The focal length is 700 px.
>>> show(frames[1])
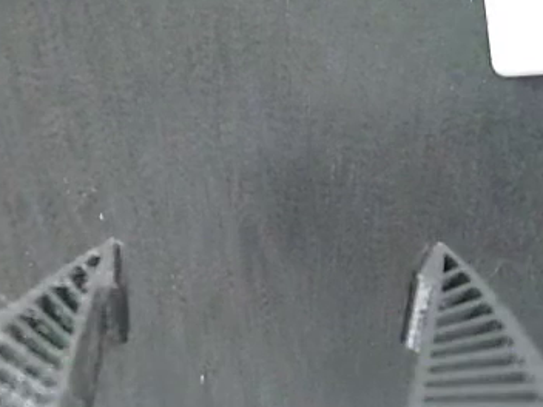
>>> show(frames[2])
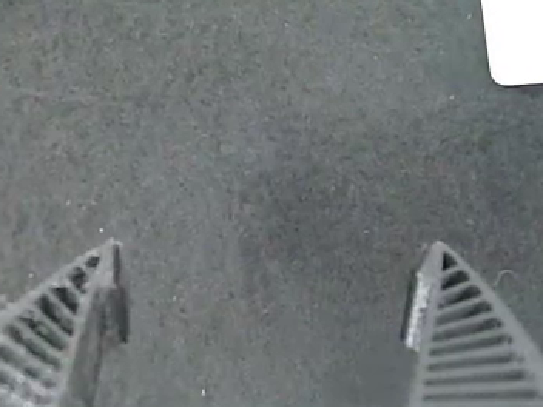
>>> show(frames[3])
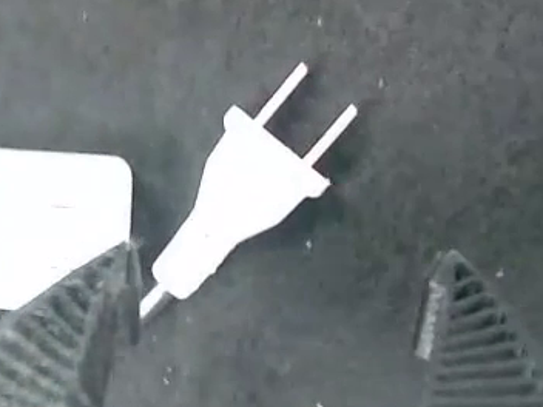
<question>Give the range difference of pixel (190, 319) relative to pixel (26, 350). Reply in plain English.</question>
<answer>Roughly 2.2in.</answer>
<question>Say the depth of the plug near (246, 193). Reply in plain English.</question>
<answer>About 5.6in.</answer>
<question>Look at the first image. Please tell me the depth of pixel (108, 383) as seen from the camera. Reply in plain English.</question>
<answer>Depth: 6.8in.</answer>
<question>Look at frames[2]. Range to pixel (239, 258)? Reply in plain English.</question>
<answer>I'd say 7.0in.</answer>
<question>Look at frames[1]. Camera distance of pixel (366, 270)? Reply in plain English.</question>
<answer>It's roughly 7.0in from the lens.</answer>
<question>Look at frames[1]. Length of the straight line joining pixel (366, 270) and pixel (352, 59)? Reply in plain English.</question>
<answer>It's about 2.2in.</answer>
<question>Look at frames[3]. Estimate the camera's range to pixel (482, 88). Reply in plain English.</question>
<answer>5.8in or so.</answer>
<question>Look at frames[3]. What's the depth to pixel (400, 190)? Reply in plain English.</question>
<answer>Around 5.9in.</answer>
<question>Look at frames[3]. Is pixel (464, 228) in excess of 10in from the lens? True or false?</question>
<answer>False</answer>
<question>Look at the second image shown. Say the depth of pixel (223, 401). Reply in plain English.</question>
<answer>Maybe 6.7in.</answer>
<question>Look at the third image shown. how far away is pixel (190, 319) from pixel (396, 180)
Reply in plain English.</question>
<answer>Approximately 2.1in.</answer>
